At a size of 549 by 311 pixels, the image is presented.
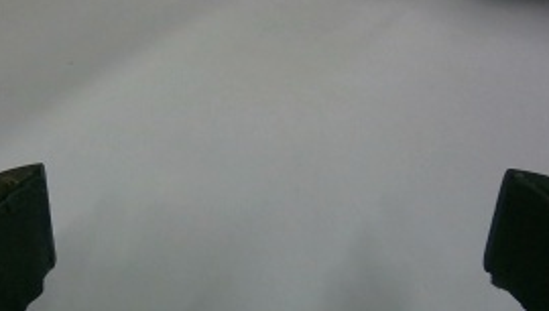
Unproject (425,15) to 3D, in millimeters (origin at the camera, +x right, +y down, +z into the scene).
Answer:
(86, -81, 266)

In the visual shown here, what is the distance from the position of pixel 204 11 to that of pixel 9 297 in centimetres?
19.6

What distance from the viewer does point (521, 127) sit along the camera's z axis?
0.21 metres

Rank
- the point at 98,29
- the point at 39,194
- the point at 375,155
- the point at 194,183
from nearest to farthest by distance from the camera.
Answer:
the point at 39,194, the point at 194,183, the point at 375,155, the point at 98,29

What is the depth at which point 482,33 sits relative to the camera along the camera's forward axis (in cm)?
26.3

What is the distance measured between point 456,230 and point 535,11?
0.19 meters

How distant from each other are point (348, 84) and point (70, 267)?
146 millimetres

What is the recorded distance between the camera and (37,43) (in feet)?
0.66

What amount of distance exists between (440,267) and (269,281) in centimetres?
6.0

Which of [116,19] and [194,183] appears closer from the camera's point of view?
[194,183]

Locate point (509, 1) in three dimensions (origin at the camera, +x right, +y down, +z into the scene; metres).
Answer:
(0.145, -0.096, 0.293)

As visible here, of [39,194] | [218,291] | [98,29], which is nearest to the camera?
[39,194]

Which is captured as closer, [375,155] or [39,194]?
[39,194]

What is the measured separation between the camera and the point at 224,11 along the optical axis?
24.1 cm

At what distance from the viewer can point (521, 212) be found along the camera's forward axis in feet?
0.28

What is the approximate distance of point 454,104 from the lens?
21.6 cm

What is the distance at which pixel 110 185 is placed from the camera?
0.15 m

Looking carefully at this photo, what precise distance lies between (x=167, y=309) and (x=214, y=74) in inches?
4.46

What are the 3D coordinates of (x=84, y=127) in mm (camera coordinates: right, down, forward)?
(-77, -12, 172)

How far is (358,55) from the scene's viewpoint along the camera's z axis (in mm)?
231

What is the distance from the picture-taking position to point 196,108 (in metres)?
0.19

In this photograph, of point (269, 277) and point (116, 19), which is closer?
point (269, 277)

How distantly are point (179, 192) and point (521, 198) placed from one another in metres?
0.11
